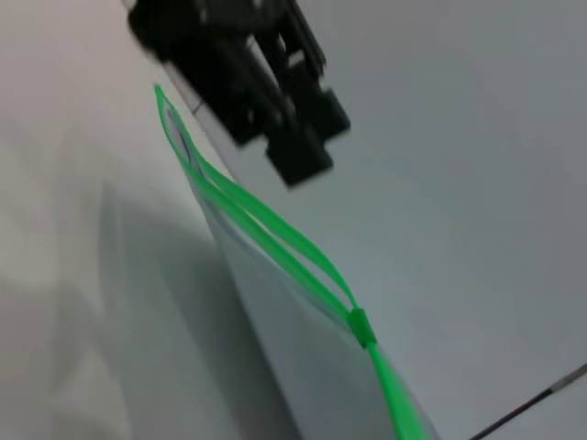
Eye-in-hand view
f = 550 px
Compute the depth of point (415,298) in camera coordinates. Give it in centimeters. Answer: Approx. 45.2 cm.
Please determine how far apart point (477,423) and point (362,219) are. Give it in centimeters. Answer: Approx. 18.2 cm.
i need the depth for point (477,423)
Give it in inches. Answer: Approx. 16.5 in.
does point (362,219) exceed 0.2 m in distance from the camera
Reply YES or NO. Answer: YES.
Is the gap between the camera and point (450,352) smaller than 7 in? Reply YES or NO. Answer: NO.
